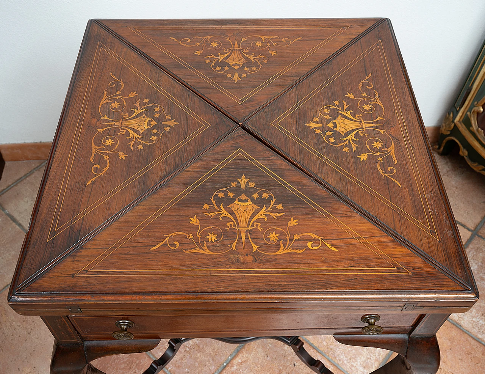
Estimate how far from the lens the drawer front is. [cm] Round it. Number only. 84
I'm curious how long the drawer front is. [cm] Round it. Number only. 43
